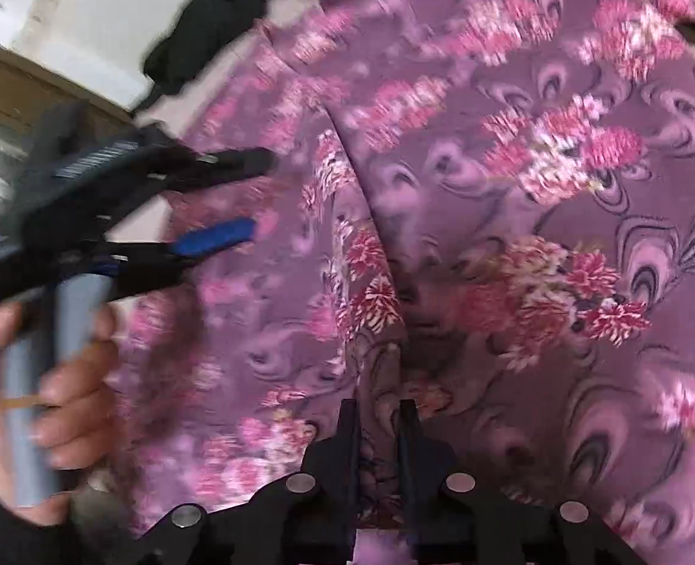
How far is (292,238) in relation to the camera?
0.20 m

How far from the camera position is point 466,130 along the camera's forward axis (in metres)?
0.16

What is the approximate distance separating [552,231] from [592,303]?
0.103 feet

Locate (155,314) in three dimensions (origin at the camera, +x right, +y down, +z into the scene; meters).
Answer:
(-0.153, 0.023, 0.265)

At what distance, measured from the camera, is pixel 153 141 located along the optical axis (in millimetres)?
132

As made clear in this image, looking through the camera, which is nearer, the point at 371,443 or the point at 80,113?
the point at 371,443

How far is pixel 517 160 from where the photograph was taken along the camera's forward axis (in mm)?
137

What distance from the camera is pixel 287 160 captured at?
0.746 ft

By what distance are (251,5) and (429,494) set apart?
60.4 centimetres

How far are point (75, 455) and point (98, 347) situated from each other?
0.05 m

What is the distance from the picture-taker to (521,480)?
98mm

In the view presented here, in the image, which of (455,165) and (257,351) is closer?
(455,165)

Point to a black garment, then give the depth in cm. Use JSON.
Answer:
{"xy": [210, 28], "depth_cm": 43.9}

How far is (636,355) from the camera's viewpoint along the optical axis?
8.8cm

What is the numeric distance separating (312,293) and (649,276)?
143mm

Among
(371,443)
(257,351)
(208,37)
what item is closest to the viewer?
(371,443)

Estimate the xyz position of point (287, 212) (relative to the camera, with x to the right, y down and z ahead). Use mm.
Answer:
(-35, -41, 210)

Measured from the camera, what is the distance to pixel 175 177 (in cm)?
14.9
